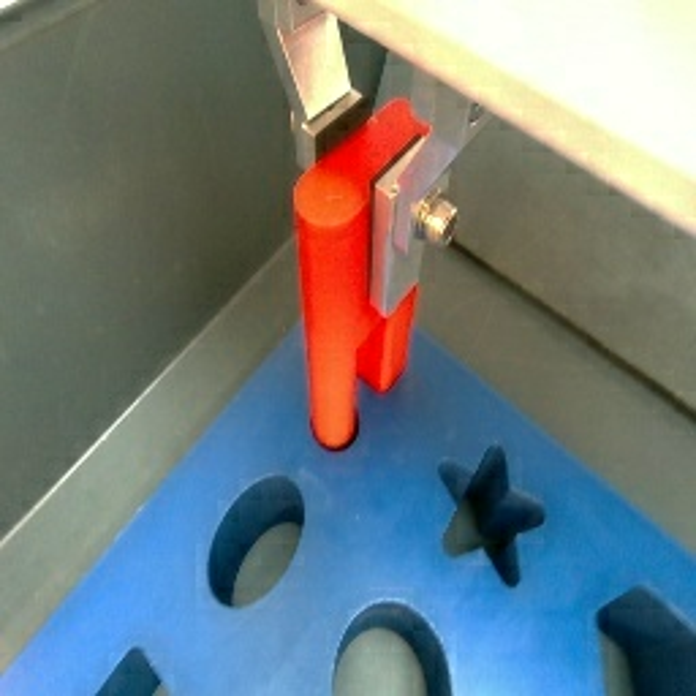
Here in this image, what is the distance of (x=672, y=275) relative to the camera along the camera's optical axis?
0.810 feet

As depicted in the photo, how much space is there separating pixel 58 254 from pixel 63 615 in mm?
123

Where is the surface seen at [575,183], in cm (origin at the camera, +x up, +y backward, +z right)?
(7.7, -26.4, 14.8)

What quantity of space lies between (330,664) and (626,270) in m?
0.241

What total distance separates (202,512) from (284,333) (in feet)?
0.391

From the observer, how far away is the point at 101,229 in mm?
216

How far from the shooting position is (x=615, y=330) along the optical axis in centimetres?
26.4

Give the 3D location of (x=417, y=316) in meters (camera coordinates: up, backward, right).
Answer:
(0.016, -0.287, 0.052)

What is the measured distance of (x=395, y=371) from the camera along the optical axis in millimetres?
200

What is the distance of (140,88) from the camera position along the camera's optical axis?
209 millimetres

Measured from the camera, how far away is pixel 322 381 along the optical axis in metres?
0.161

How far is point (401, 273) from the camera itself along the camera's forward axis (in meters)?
0.138

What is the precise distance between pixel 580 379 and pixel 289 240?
21.0 centimetres

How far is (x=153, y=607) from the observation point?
16.1 cm

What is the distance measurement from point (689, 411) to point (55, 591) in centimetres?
36.1

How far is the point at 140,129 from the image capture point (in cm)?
21.5

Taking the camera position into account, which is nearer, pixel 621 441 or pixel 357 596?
pixel 357 596

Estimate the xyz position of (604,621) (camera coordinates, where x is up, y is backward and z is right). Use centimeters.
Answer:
(-9.5, -19.5, 12.3)

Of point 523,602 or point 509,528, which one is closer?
point 523,602

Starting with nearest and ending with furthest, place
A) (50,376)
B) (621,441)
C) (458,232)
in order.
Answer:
(50,376)
(621,441)
(458,232)

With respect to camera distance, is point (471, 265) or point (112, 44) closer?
point (112, 44)

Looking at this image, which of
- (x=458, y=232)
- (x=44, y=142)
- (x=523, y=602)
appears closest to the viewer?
(x=523, y=602)

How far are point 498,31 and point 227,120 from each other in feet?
0.700
